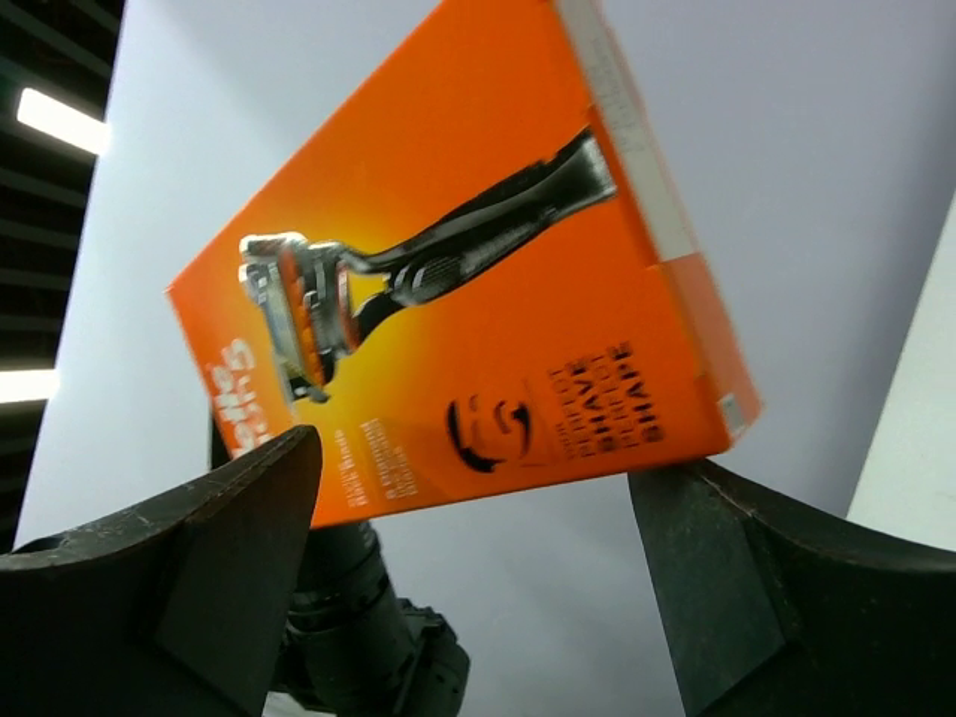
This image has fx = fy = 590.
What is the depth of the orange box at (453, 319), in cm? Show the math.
True size ≈ 10.3 cm
Edge pixels: (362, 86), (519, 488)
Size in pixels = √((519 − 362)² + (488 − 86)²) = 432 px
Depth = focal length × true size / size in pixels = 590 × 10.3 / 432 = 14.1 cm
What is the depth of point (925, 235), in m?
0.59
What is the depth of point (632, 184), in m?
0.10
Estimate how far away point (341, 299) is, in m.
0.16
